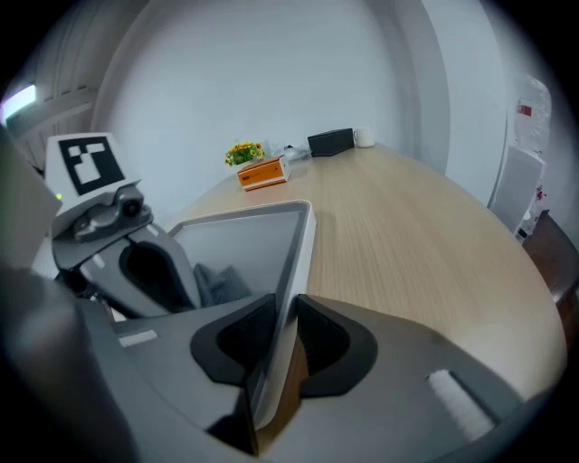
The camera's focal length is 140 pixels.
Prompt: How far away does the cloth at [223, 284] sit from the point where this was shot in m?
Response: 0.141

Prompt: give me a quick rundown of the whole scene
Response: A gripper is at the edge of a pale tray with a dark grey cloth in it, on a light wood table. Further back on the table are yellow flowers, an orange and white box, a black box and a white mug against a plain pale wall. On the left there's another gripper-like device carrying a black and white square marker.

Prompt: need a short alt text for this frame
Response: Wrist camera view of gripper jaws at the rim of a tray on a light wood table, with a few small items at the far end.

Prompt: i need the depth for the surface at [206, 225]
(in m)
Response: 0.251

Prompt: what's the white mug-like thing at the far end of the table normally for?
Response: A mug like that is normally used for holding drinks such as coffee or tea.

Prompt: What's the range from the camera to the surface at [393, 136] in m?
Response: 0.581

